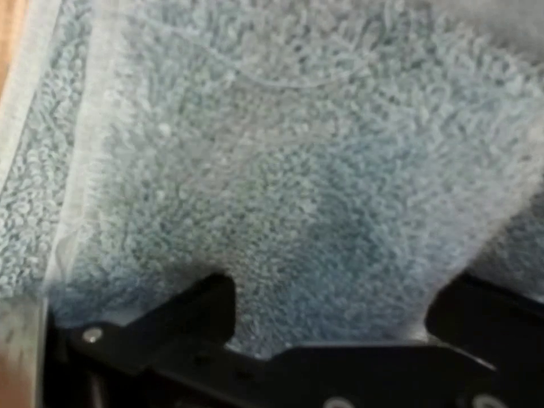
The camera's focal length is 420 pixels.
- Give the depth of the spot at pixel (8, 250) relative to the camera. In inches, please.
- about 4.4 inches
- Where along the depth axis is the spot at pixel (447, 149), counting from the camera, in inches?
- about 4.4 inches
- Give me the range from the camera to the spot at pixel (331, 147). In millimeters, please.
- about 114 millimeters
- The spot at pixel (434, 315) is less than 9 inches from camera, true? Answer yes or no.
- yes
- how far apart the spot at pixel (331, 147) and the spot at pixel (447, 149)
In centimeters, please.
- about 3.0 centimeters
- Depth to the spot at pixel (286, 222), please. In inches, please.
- about 4.8 inches
